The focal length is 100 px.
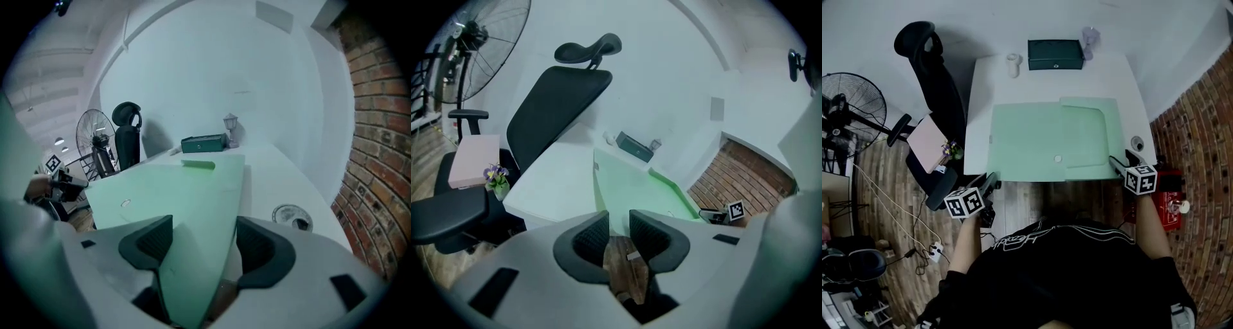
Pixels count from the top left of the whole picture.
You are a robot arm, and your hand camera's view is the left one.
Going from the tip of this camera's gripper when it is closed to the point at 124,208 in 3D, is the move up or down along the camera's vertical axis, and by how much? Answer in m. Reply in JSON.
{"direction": "down", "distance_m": 0.023}

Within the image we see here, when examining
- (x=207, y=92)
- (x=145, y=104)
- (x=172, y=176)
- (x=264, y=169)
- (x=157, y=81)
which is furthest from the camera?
(x=145, y=104)

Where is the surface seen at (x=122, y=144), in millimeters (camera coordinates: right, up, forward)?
(-448, 123, 420)

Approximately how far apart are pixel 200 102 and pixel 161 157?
1.374 feet

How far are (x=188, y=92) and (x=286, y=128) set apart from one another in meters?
0.621

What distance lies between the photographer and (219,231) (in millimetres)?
93

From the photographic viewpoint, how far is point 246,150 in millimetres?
455

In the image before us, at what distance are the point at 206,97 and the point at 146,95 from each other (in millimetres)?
546

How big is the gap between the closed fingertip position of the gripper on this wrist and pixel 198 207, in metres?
0.012

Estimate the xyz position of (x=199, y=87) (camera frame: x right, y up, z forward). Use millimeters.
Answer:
(-38, 487, 491)

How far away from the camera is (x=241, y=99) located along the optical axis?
0.446 m

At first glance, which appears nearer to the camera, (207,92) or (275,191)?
(275,191)

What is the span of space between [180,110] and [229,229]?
705 mm

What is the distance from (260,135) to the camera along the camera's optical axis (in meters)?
0.489

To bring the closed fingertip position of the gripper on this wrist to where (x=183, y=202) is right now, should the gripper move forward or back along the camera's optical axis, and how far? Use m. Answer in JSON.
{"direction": "forward", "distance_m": 0.037}

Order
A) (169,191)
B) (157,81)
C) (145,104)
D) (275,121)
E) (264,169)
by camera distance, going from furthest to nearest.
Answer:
1. (145,104)
2. (157,81)
3. (275,121)
4. (264,169)
5. (169,191)

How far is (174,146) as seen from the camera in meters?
0.734

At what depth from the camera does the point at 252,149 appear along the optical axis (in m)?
0.449

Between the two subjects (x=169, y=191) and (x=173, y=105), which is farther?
(x=173, y=105)

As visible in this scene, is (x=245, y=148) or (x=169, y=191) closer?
(x=169, y=191)

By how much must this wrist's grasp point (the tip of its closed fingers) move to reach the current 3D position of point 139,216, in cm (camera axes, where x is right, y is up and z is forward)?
(-9.8, -2.6, 2.1)

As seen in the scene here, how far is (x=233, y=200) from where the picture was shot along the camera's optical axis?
4.71 inches

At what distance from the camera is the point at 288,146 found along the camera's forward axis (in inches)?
17.57

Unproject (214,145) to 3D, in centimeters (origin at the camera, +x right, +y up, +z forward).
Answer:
(4.6, 10.8, 47.8)

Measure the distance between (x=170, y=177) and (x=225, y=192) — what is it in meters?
0.138

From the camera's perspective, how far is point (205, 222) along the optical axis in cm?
10.3

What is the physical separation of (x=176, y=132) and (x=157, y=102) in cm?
30.2
